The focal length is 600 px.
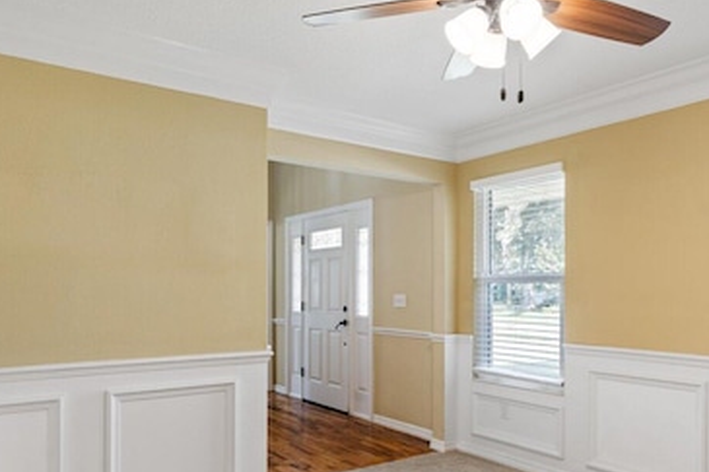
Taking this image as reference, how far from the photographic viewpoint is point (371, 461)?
168 inches

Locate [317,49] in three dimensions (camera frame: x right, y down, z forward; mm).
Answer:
(-185, -925, 3104)

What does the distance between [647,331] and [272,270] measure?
186 inches

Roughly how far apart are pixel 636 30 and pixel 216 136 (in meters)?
2.09

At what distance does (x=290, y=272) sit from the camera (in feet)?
22.8

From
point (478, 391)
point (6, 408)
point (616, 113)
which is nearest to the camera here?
point (6, 408)

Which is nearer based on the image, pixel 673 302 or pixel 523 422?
pixel 673 302

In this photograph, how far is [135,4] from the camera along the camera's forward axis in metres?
2.64

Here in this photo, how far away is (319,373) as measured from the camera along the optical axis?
6.28 m

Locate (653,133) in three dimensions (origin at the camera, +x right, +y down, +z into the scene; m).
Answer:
(1.72, -0.58, 3.51)

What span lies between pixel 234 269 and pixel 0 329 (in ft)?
3.75

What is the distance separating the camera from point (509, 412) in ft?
14.0

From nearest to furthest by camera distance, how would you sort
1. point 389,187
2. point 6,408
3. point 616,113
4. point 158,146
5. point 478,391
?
point 6,408 → point 158,146 → point 616,113 → point 478,391 → point 389,187

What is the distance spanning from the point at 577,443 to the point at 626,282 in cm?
108

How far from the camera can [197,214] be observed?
3.21m

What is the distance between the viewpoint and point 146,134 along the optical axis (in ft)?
10.1

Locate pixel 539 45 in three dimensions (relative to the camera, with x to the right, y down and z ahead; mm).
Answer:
(588, -600, 1969)

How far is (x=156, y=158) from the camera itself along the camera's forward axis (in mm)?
3099

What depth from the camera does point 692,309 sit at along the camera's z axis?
127 inches

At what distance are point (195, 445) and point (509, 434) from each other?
2271mm

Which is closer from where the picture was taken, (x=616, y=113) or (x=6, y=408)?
(x=6, y=408)

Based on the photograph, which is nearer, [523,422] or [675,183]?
[675,183]

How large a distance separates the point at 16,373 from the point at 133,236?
81cm
